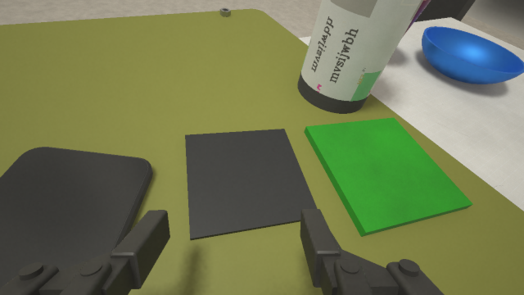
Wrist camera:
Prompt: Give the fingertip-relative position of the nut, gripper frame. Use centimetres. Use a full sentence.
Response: Move the gripper 3.7 centimetres left, 14.5 centimetres up and 28.3 centimetres forward.

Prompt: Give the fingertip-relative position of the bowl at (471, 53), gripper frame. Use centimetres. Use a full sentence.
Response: Move the gripper 30.6 centimetres right, 9.3 centimetres up and 27.7 centimetres forward.

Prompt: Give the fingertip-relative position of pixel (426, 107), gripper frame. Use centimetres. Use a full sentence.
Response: Move the gripper 18.5 centimetres right, 2.8 centimetres up and 17.3 centimetres forward.

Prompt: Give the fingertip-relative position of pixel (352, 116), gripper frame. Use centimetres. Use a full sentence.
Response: Move the gripper 9.6 centimetres right, 2.3 centimetres up and 14.1 centimetres forward.

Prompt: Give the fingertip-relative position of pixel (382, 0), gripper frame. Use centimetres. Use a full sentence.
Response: Move the gripper 8.9 centimetres right, 10.4 centimetres up and 9.1 centimetres forward.

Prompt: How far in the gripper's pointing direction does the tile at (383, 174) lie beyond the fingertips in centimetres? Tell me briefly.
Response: 7.9 centimetres along the approach axis.

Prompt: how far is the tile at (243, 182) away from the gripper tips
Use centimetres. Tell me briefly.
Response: About 6.4 centimetres.

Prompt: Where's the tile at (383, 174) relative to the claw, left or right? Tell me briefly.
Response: Hmm, right.

